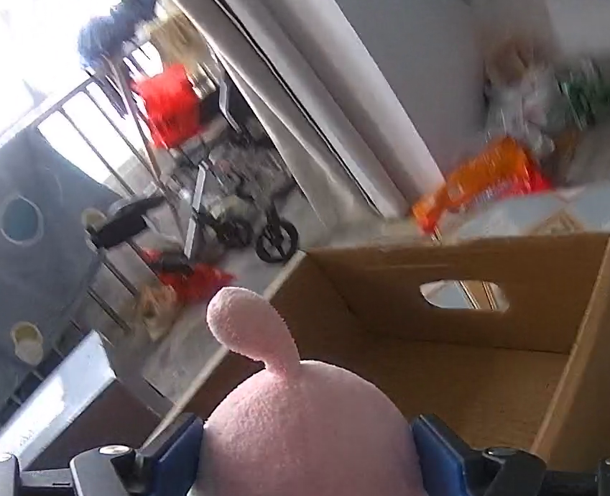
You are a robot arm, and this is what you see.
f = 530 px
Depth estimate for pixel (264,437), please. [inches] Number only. 4.4
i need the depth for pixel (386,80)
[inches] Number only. 66.6
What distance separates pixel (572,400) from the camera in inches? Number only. 9.5
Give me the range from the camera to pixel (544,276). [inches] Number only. 14.4
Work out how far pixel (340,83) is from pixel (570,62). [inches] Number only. 34.7
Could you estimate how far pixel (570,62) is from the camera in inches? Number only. 70.2
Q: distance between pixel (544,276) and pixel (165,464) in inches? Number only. 13.2
